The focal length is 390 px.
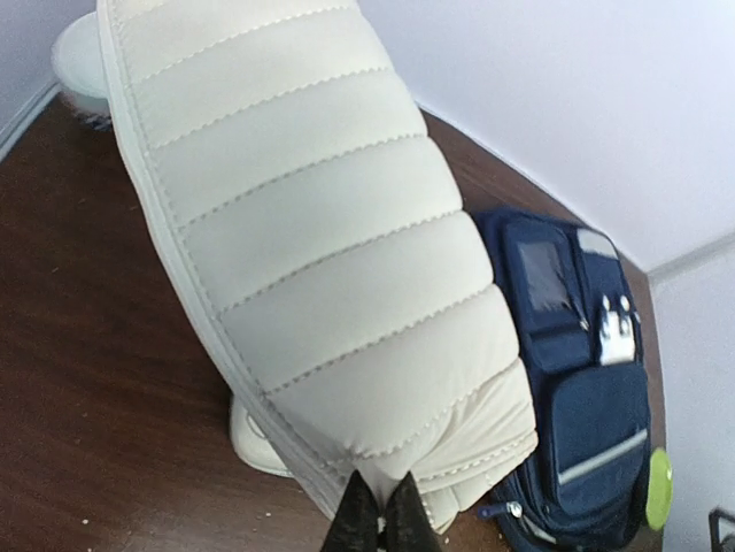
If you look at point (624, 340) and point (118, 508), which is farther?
point (624, 340)

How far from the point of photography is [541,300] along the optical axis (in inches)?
15.32

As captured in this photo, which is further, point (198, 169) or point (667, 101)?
point (667, 101)

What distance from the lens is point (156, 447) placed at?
233mm

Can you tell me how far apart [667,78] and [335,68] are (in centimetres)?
59.9

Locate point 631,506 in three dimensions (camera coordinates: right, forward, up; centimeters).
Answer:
(32.3, 36.5, -27.8)

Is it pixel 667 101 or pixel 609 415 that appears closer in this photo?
pixel 609 415

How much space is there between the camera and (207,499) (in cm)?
23.7

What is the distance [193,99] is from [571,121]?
608mm

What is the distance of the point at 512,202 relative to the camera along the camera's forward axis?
1.814 feet

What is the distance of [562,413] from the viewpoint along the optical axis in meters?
0.34

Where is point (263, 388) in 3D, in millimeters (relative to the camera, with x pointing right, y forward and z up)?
(-25, 82, -22)

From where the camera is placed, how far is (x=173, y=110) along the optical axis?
80mm

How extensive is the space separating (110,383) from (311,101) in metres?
0.26

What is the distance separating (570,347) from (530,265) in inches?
3.99

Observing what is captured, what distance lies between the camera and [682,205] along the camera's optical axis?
606mm

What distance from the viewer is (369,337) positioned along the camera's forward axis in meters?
0.09

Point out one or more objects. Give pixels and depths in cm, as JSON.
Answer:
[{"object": "cream quilted pouch", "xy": [310, 242], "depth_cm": 8.5}]
